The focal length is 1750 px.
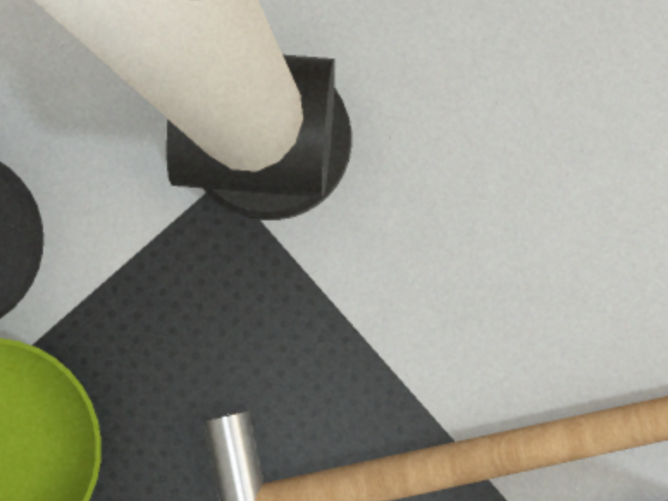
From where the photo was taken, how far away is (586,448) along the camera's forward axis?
99.9 centimetres

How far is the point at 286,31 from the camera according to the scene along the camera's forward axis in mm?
1033

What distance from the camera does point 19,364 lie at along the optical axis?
1.023m

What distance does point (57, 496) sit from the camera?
40.33 inches

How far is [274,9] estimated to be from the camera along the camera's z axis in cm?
103.4

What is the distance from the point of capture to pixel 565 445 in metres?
0.998

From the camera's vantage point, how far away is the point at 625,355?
3.354ft

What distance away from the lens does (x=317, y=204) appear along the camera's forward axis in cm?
101.4

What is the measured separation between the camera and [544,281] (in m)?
1.025
